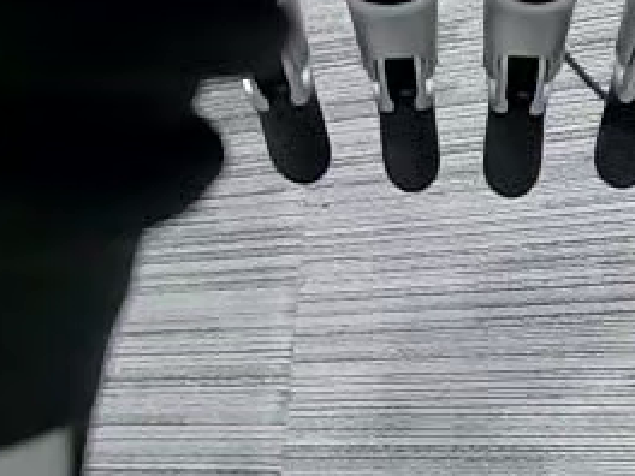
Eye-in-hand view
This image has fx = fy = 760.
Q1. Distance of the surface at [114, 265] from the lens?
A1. 76 millimeters

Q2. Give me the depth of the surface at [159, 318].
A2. 772 millimeters

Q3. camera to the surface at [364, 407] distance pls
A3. 640 millimeters

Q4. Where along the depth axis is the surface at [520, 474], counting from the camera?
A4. 564 millimeters

